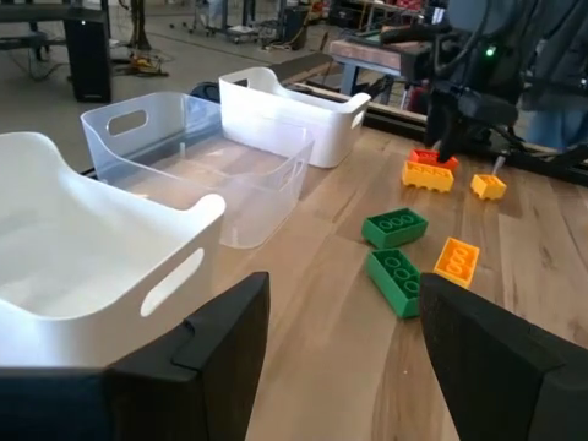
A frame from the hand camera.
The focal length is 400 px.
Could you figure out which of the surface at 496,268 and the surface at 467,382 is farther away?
The surface at 496,268

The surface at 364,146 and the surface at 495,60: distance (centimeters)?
Approximately 24.6 cm

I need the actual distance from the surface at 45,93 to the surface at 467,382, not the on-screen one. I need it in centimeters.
Approximately 378.6 cm

